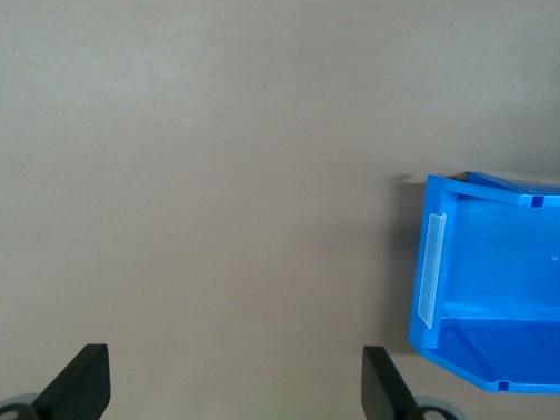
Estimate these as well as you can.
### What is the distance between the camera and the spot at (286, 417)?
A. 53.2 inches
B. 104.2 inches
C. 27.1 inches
C

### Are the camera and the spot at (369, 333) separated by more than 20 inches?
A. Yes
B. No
A

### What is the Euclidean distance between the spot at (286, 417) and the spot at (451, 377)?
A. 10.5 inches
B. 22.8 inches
A

